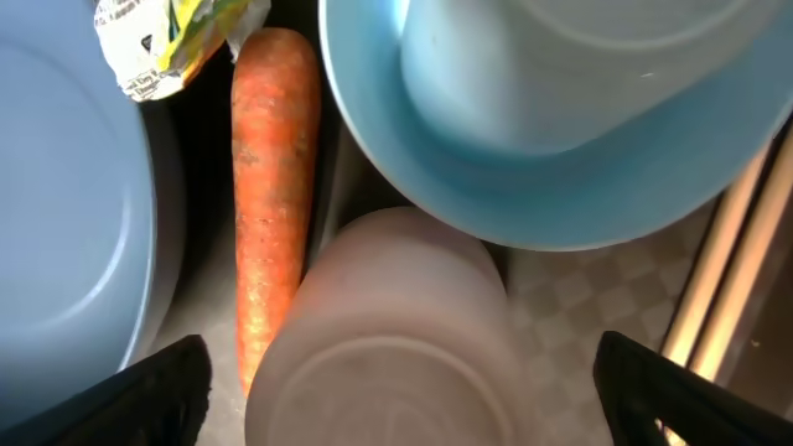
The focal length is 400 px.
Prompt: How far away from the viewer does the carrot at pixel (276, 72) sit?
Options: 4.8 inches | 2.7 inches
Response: 4.8 inches

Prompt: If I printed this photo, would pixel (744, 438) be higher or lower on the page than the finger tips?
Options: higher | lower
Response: lower

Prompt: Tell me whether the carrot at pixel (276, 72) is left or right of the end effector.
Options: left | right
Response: left

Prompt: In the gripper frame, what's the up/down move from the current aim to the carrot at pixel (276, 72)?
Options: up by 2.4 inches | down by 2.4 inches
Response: up by 2.4 inches

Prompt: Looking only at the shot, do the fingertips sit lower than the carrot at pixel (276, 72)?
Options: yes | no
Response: yes

